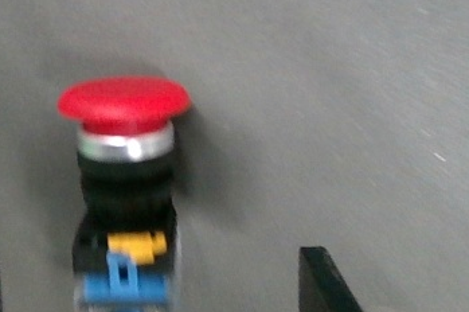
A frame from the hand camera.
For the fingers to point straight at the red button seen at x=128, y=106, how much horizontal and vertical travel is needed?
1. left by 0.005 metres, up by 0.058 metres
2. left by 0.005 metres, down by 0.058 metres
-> 1. left by 0.005 metres, up by 0.058 metres
